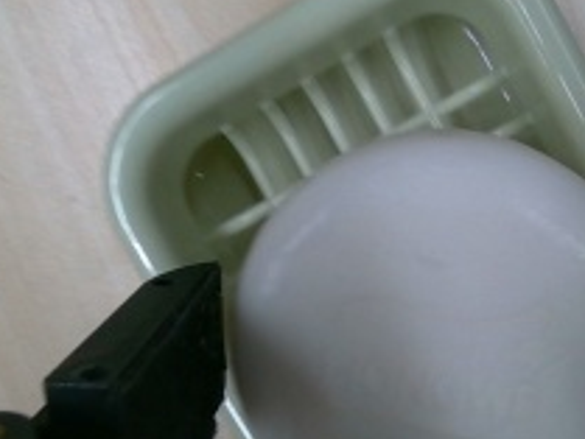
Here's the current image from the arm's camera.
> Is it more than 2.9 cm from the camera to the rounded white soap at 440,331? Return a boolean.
true
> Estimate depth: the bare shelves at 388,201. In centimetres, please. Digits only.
not in the image
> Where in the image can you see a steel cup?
not visible
